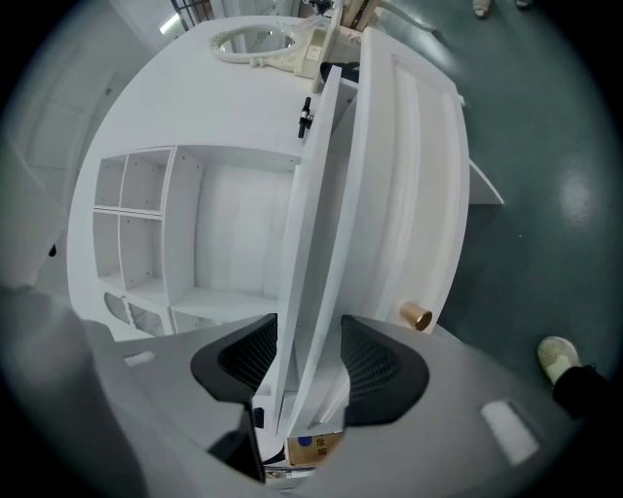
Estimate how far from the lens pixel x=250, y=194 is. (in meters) 0.69 meters or so.
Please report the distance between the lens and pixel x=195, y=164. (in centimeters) The camera is 54 centimeters from pixel x=195, y=164.
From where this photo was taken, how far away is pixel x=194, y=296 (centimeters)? Somewhere near 62 centimeters.
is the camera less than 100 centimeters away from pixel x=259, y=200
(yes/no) yes
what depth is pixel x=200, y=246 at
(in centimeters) About 69 centimeters.
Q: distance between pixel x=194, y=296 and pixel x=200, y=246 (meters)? I'd say 0.26 meters.
